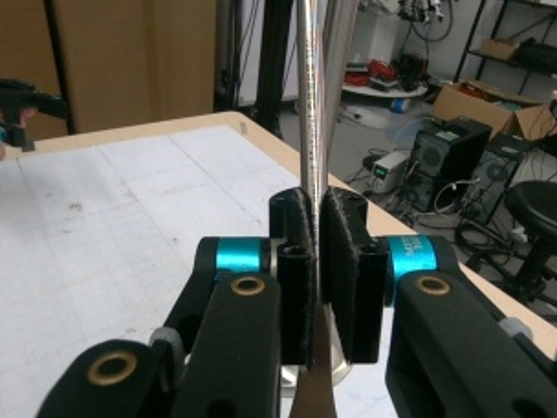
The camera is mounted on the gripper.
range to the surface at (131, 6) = 1726 mm
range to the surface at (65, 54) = 1691 mm
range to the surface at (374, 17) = 3064 mm
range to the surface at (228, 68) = 2199 mm
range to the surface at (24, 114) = 496 mm
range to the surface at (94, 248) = 480 mm
